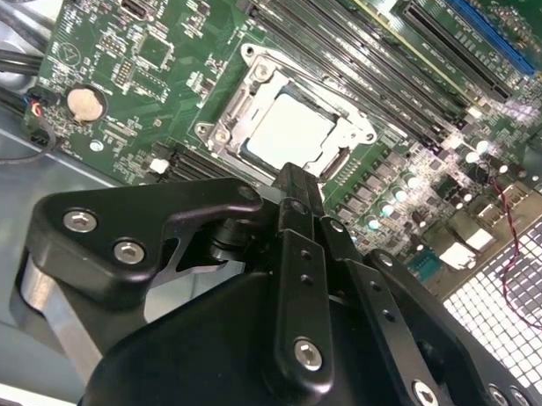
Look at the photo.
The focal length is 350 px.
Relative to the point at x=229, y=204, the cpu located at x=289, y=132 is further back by 0.12m.
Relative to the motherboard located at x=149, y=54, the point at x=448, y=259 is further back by 0.05m.
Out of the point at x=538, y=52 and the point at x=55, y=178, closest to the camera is the point at x=538, y=52.
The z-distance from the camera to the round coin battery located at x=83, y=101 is 0.21m.
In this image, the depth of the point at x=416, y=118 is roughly 0.23m.
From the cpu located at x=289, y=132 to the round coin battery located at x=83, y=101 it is 0.13m.
